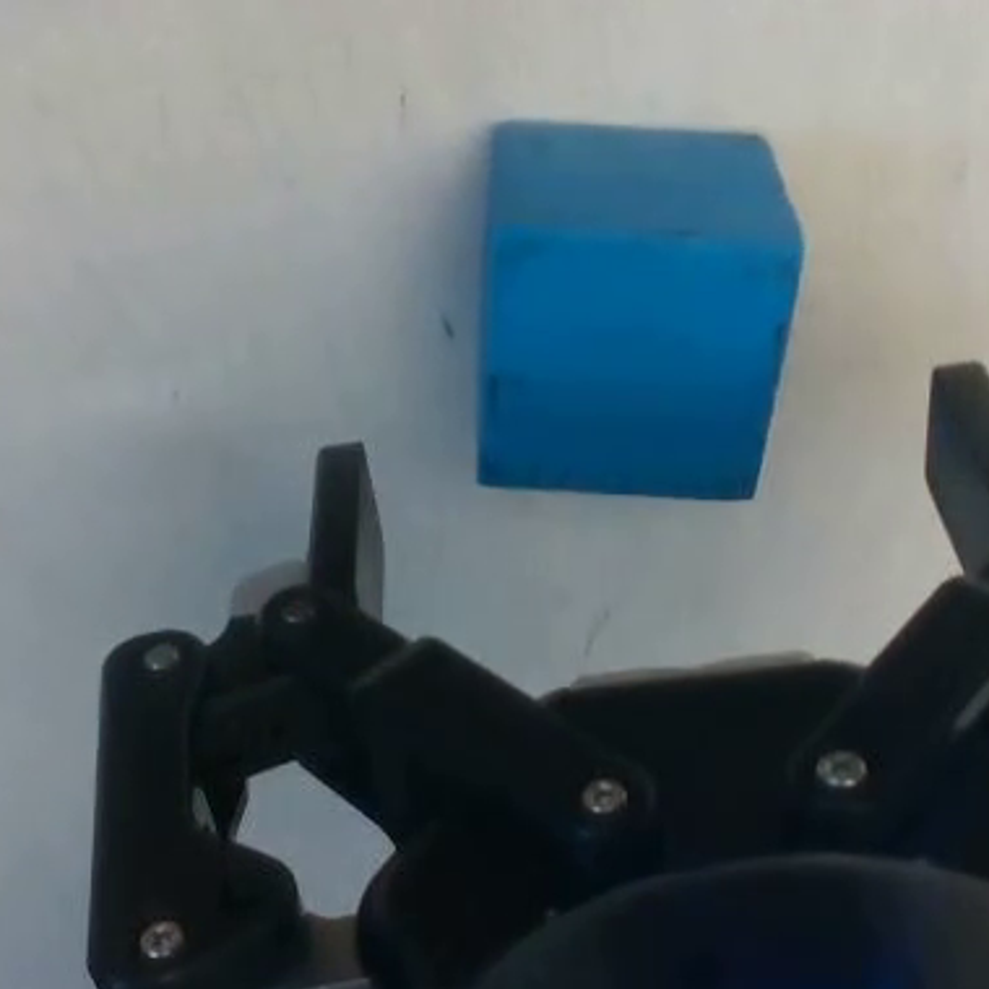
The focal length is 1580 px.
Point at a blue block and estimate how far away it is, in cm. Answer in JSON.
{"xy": [638, 311], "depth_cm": 25.8}
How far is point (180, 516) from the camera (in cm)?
34.5
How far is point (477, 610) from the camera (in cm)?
35.9
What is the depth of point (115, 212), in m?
0.303
